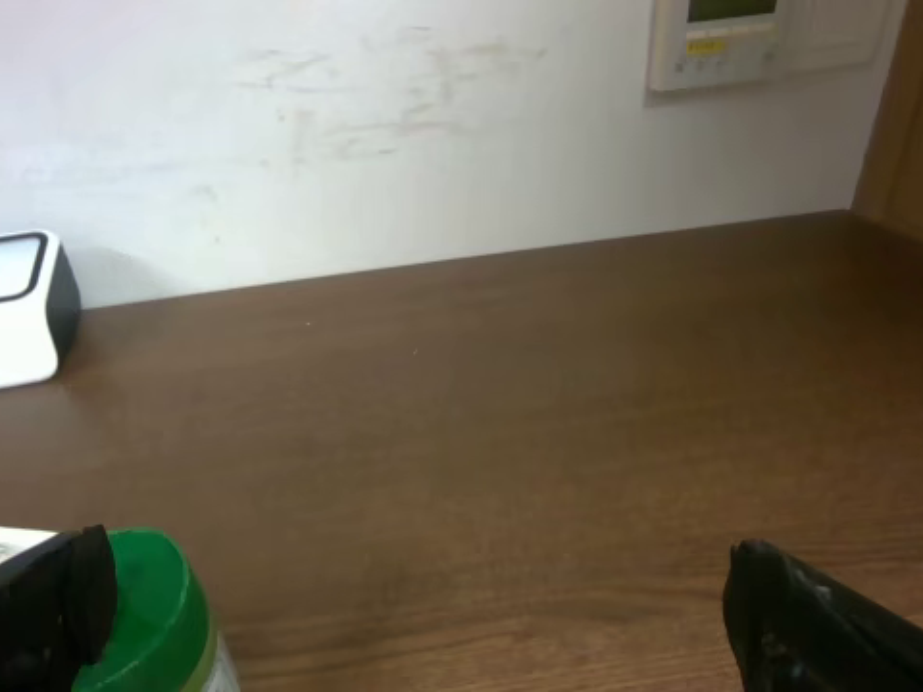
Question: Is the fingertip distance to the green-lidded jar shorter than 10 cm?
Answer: no

